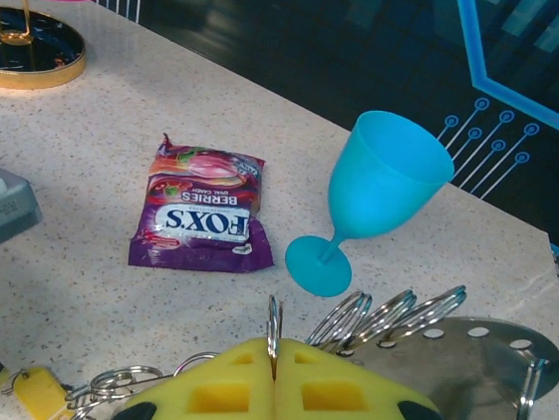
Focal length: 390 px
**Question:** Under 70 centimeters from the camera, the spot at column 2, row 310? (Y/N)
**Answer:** Y

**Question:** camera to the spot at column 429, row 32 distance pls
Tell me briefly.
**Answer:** Approximately 50.0 centimeters.

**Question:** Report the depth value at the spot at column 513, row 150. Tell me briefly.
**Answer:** Approximately 55.2 centimeters.

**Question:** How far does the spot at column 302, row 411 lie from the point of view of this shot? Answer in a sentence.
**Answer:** That's 6.0 centimeters.

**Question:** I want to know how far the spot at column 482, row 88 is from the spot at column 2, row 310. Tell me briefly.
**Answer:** About 57.9 centimeters apart.

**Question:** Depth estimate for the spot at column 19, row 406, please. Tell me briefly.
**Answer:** Somewhere near 24.8 centimeters.

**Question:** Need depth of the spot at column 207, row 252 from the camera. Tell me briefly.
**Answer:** Close to 35.9 centimeters.

